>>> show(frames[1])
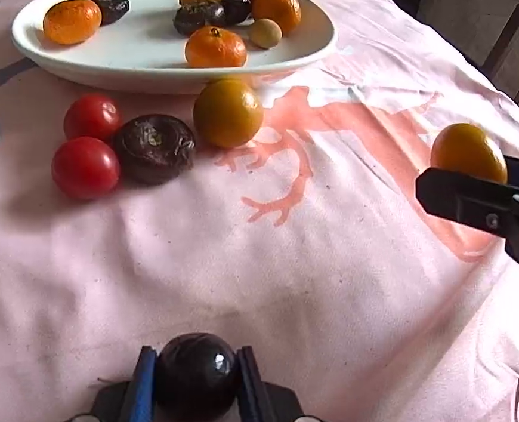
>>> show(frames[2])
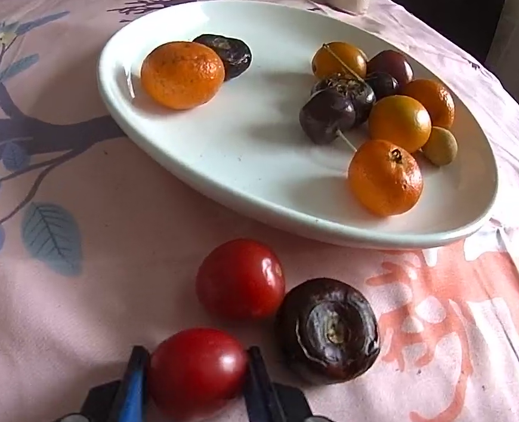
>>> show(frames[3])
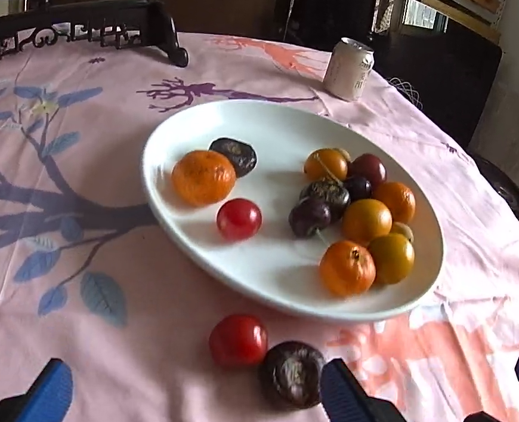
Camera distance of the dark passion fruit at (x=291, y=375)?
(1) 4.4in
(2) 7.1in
(2) 7.1in
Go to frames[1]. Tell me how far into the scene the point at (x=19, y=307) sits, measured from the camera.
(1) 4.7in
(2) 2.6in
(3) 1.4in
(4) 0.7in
(1) 4.7in
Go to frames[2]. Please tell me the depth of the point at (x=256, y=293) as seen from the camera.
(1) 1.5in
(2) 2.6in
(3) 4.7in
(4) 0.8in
(3) 4.7in
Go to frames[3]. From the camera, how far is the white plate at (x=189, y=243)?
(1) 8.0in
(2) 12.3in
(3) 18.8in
(1) 8.0in
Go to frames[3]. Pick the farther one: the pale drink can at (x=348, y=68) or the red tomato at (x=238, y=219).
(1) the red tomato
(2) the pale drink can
(2) the pale drink can
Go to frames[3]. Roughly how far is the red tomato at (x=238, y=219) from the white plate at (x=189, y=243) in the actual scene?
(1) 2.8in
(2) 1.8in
(2) 1.8in
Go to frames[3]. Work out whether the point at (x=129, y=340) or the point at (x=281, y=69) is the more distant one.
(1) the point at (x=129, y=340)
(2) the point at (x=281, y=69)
(2) the point at (x=281, y=69)
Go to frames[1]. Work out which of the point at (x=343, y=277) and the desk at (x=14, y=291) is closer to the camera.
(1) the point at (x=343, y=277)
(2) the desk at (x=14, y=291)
(2) the desk at (x=14, y=291)
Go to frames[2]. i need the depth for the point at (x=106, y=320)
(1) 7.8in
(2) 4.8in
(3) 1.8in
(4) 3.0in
(2) 4.8in
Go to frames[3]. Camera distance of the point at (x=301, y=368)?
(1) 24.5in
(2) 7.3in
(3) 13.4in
(2) 7.3in
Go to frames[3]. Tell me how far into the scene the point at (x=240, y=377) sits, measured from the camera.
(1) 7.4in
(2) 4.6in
(1) 7.4in
